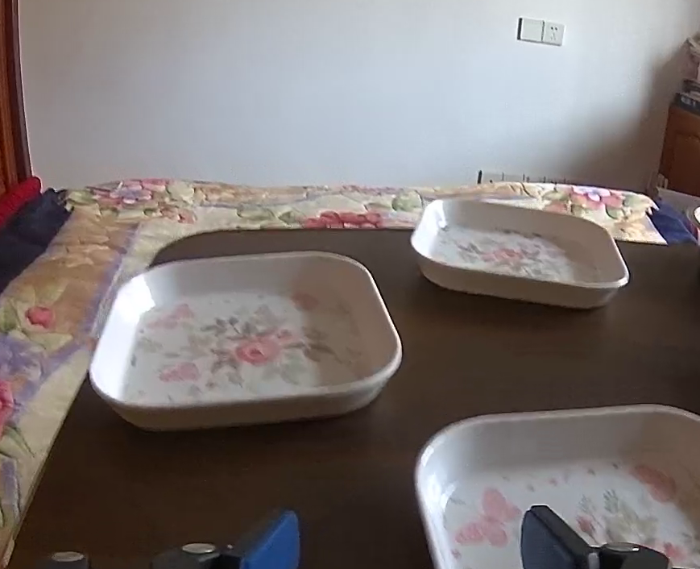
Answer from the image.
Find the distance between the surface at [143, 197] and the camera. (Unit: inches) 50.6in.
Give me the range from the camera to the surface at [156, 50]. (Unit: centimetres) 190.4cm.
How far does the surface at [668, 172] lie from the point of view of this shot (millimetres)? 2105mm.
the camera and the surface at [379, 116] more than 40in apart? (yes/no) Yes.
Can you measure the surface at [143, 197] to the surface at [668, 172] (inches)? 74.3in.
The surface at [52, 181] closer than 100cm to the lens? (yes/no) No.
